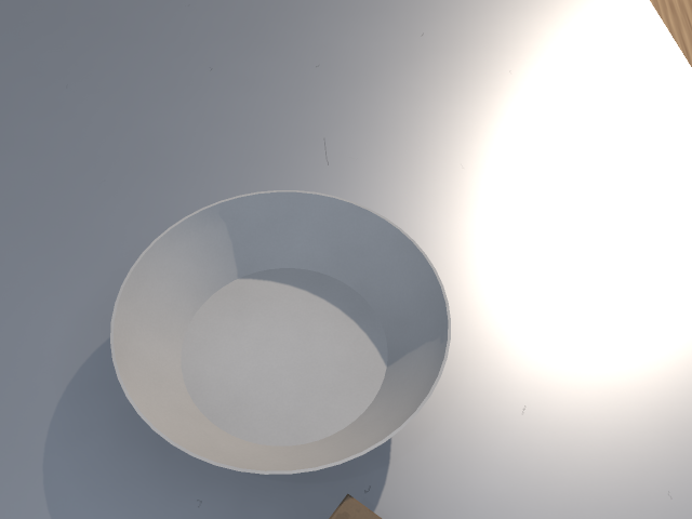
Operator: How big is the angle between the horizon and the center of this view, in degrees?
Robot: 52 degrees.
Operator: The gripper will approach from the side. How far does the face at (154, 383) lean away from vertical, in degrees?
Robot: 39 degrees.
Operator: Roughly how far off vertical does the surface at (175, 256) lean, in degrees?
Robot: 36 degrees.
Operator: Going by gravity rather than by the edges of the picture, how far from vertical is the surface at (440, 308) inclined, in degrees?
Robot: 31 degrees.
